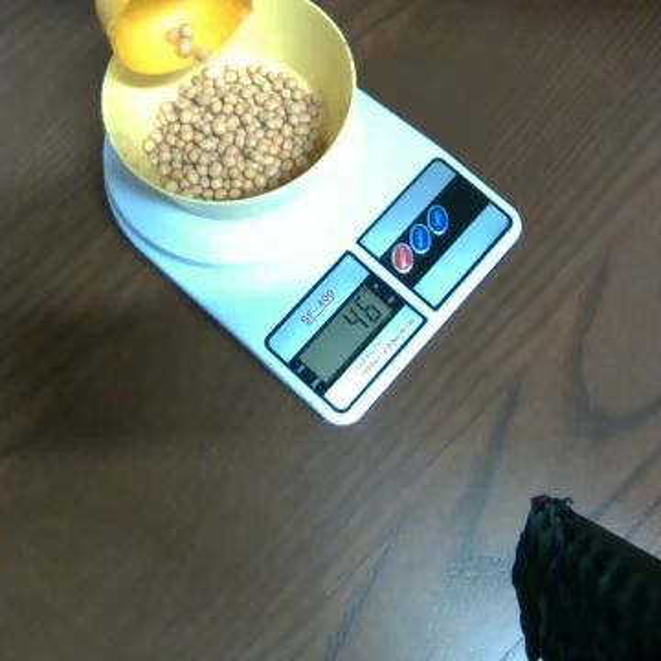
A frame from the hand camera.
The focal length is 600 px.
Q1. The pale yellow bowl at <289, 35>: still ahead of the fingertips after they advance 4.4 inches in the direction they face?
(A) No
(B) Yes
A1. (B) Yes

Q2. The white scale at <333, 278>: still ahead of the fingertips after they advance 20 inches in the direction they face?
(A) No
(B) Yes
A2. (A) No

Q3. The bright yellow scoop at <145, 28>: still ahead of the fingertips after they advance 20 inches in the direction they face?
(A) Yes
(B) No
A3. (B) No

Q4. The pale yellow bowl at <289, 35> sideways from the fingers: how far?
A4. 0.018 metres to the right.

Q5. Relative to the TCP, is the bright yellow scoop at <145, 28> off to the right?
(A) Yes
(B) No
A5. (B) No

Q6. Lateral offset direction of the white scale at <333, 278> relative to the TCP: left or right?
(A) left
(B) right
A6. (B) right

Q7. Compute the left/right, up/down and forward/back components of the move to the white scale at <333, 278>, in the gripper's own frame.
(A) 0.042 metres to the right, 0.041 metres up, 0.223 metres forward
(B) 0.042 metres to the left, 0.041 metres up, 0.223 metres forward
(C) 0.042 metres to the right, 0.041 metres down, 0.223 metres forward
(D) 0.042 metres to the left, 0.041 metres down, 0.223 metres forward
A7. (C) 0.042 metres to the right, 0.041 metres down, 0.223 metres forward

